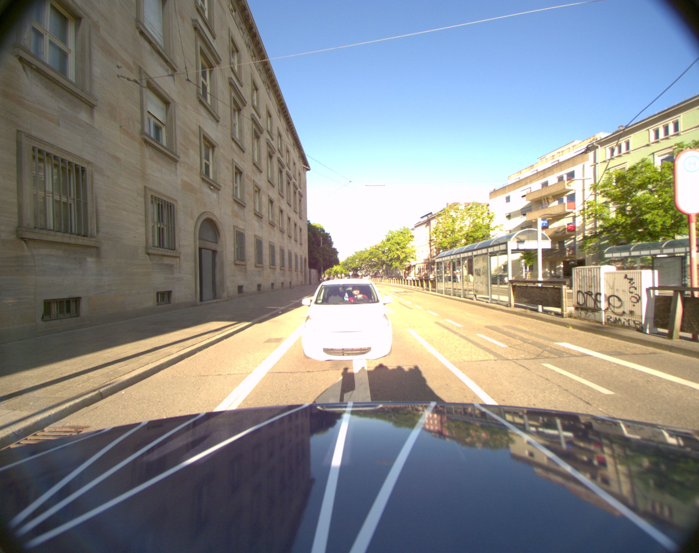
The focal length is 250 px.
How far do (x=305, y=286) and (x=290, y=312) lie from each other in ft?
74.9

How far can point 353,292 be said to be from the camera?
569 centimetres

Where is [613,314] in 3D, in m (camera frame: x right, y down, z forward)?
(6.20, 0.83, 5.80)

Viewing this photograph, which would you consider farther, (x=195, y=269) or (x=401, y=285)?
(x=401, y=285)

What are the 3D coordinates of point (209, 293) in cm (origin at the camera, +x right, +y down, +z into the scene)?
(-752, 75, 1306)

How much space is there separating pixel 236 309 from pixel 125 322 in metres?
4.32

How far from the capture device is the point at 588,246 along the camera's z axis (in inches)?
1135

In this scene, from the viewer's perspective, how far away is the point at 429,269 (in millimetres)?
63518

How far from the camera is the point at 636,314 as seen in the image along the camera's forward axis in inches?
211

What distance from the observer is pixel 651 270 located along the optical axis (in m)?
14.4

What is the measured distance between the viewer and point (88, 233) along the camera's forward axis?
6931mm

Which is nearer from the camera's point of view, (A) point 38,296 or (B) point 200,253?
(A) point 38,296

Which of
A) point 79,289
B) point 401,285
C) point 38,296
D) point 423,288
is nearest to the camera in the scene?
point 38,296

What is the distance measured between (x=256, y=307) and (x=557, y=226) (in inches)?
1516

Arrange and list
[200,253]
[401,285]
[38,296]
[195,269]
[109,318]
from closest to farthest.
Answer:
[38,296] < [109,318] < [195,269] < [200,253] < [401,285]

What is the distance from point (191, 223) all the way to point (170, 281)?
299 cm

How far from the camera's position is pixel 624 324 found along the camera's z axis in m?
5.57

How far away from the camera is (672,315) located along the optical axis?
4722 mm

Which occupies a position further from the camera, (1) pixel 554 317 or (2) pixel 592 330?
(1) pixel 554 317

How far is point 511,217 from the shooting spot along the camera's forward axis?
129ft

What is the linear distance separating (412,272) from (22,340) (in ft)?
236

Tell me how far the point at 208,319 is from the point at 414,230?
68.5 meters

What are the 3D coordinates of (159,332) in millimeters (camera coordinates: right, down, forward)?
(-5552, 1541, 7130)
